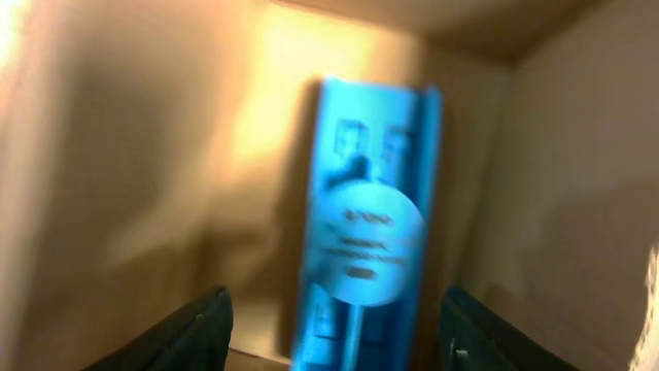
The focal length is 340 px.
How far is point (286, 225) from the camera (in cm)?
17.0
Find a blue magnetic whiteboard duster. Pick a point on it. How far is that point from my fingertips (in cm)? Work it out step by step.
Where the fingertips would meet: at (328, 304), depth ≈ 9.5 cm
Blue magnetic whiteboard duster: at (378, 125), depth ≈ 15.5 cm
Ahead = object depth − fingertip depth = 15.5 − 9.5 = 6.0 cm
Right of the fingertips ≈ 2.2 cm
Down from the fingertips ≈ -6.2 cm
Distance = √(ahead² + right² + down²) = √(6.0² + 2.2² + (-6.2)²) = 8.9 cm
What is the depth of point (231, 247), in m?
0.172
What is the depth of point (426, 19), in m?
0.149
